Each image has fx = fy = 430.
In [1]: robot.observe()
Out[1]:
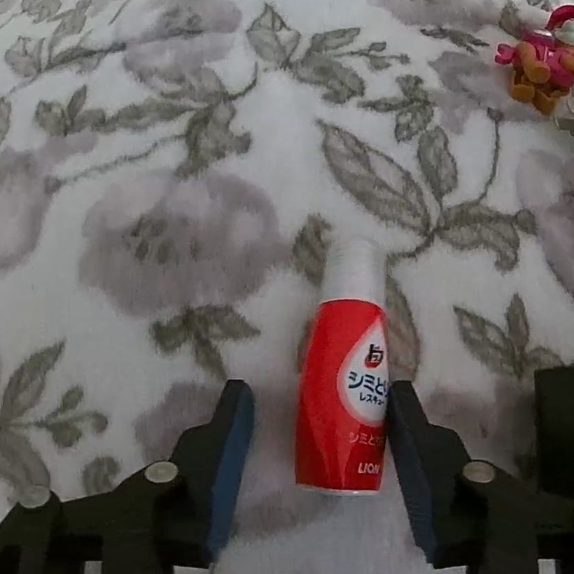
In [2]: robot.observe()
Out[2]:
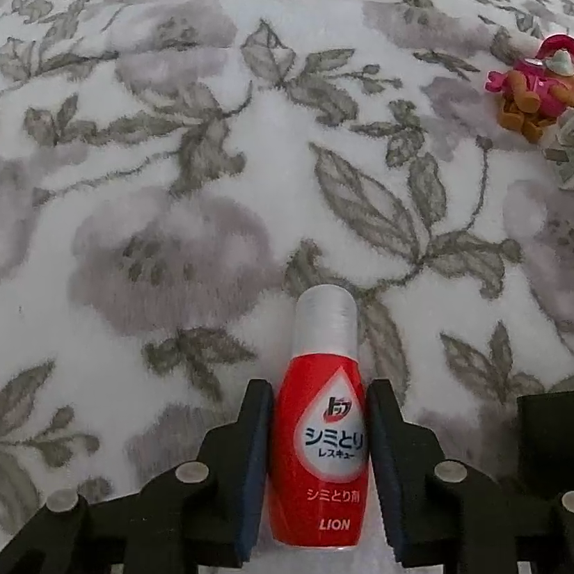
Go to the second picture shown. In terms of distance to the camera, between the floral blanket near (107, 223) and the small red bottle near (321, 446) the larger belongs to the floral blanket.
